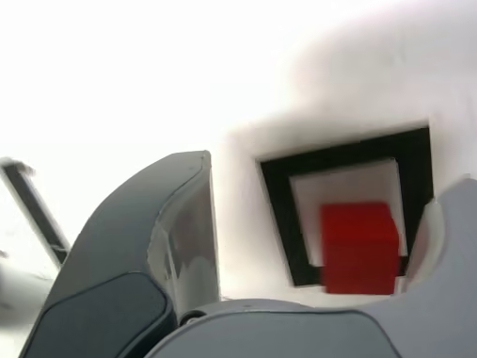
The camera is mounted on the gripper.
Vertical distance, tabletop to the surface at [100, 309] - 0.171 metres
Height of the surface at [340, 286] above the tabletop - 0.038 metres
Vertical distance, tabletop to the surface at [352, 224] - 0.022 metres
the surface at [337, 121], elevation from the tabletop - 0.000 metres
